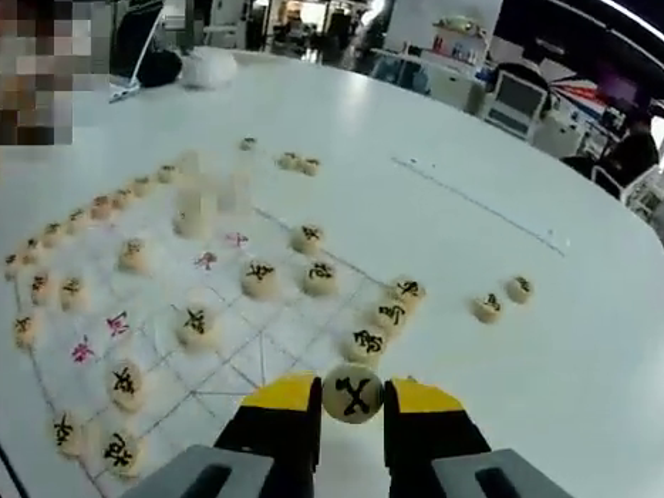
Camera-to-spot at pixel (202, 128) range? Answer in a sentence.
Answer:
That's 40.7 cm.
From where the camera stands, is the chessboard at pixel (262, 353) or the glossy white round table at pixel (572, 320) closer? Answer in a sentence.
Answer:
The nearer one is the chessboard.
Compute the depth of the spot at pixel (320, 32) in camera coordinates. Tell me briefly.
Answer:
Roughly 412.3 cm.
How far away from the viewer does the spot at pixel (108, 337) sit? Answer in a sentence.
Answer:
The depth is 15.3 cm.
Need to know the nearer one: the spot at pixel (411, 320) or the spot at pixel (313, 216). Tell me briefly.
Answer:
The spot at pixel (411, 320), by the look of it.
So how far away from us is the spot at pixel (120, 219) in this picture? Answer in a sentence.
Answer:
I'd say 23.5 cm.
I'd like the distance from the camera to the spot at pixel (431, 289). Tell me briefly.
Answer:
23.5 cm, roughly.
